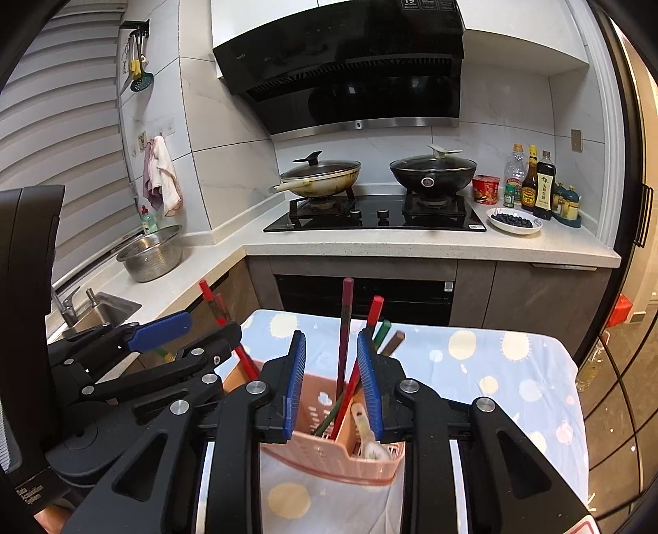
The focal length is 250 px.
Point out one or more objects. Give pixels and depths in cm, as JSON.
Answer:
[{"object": "counter", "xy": [439, 252], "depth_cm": 63.6}]

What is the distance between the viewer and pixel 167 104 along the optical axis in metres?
0.621

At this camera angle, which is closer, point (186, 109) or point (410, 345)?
point (410, 345)

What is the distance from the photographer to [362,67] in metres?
0.695

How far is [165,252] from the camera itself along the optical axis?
2.269 feet

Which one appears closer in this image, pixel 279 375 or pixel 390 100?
pixel 279 375

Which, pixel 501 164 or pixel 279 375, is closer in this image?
pixel 279 375

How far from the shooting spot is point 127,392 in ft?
0.212

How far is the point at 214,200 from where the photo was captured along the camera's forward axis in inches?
33.50

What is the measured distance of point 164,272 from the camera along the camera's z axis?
2.329 feet

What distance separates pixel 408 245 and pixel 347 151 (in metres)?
0.697

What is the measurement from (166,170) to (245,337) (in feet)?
2.276

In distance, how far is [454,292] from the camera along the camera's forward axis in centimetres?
69.7

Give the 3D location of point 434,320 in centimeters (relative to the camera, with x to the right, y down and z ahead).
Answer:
(33.6, 14.4, 76.7)

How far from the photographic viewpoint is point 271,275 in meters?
0.866

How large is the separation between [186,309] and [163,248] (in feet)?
0.809

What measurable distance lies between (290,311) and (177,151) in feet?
2.417

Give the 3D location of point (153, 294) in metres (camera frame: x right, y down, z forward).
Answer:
(-0.511, 0.054, 0.605)
